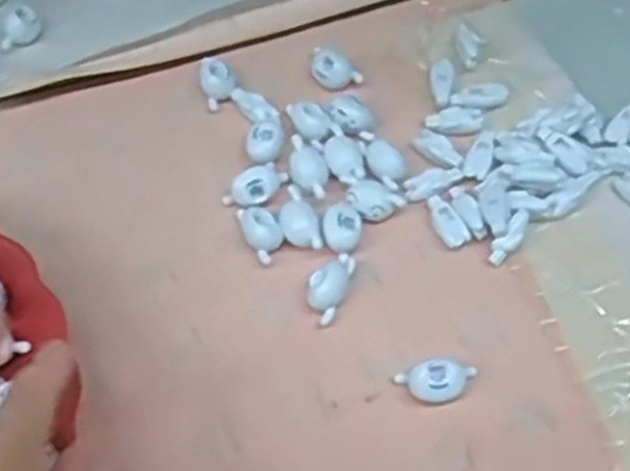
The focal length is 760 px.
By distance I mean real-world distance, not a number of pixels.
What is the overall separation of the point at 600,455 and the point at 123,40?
0.32m

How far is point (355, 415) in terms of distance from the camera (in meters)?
0.33

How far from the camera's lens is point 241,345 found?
34.6cm

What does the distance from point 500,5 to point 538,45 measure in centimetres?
3.6

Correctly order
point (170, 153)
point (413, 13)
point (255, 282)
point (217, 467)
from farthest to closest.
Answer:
1. point (413, 13)
2. point (170, 153)
3. point (255, 282)
4. point (217, 467)

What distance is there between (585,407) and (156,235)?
214 mm

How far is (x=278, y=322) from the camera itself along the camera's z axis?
0.35 meters

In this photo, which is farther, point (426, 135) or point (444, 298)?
point (426, 135)

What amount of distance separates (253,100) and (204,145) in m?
0.04

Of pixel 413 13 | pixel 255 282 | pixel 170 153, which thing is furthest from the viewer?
pixel 413 13

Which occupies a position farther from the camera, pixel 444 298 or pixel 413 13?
pixel 413 13

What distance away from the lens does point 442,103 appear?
39.6cm

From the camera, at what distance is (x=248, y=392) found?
0.34 meters

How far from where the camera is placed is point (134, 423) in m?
0.34

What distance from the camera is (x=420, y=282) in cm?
35.6

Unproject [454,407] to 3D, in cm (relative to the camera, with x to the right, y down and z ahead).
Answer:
(6.0, 7.4, 32.4)

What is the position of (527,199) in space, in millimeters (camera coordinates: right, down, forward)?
(100, -17, 358)

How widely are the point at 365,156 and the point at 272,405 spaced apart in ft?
0.43

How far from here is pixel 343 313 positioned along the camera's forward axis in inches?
13.76

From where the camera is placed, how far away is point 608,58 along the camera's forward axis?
0.41 m

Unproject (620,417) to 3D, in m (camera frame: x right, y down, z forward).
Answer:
(0.128, 0.076, 0.316)

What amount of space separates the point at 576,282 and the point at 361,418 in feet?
0.39

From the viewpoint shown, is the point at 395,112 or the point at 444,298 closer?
the point at 444,298
